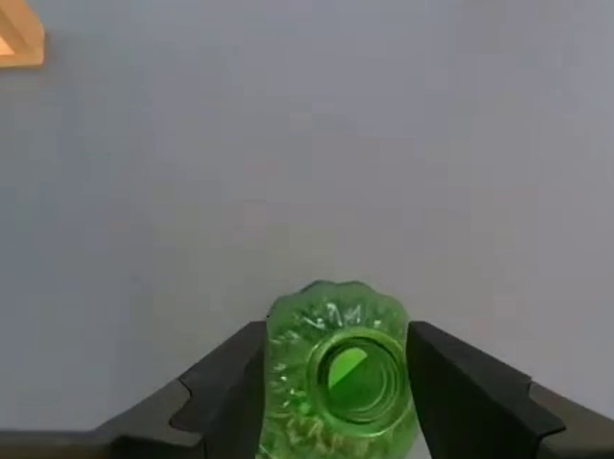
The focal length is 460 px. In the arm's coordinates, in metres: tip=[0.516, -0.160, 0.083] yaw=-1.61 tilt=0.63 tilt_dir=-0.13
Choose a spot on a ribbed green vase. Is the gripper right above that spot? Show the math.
Ribbed green vase: at (335, 381)
Where the gripper would land: (334, 341)
Error right in the image ≈ -0.001 m
Error up in the image ≈ -0.009 m
Image right, in the arm's axes = (cos(yaw), sin(yaw)) = (cos(-1.61), sin(-1.61)) = (-0.039, -0.999)
Image up, in the arm's axes = (-sin(yaw), cos(yaw)) = (0.999, -0.039)
Move = error right · image right + error up · image up = -0.001 · (-0.039, -0.999) + (-0.009) · (0.999, -0.039) = (-0.009, 0.001) m
Target = tip + move = (0.516, -0.160) + (-0.009, 0.001) = (0.507, -0.159) m
Length of the move = √((-0.009)² + 0.001²) = 0.009 m
Lined up (within 0.02 m)? 0.009 < 0.02, so yes
